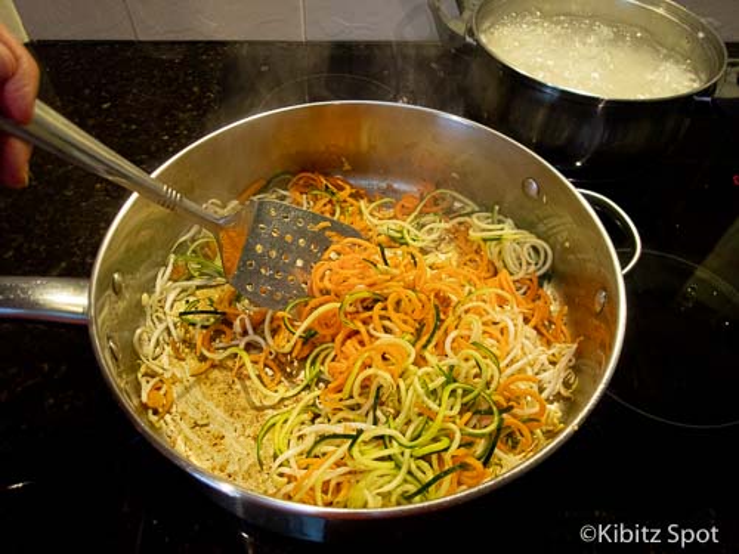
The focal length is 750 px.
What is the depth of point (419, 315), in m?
0.41
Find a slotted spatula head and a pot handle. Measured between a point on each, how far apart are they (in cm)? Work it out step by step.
Slotted spatula head: at (281, 250), depth: about 42.0 cm
Pot handle: at (620, 222), depth: about 42.2 cm
Gap in the image plane: about 19.1 cm
Depth gap = 42.2 - 42.0 = 0.2 cm
Straight-line distance = sqrt(gap in the image plane^2 + depth gap^2) = sqrt(19.1^2 + 0.2^2) = 19.1 cm
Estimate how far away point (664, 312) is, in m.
0.42
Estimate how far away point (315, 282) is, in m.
0.42
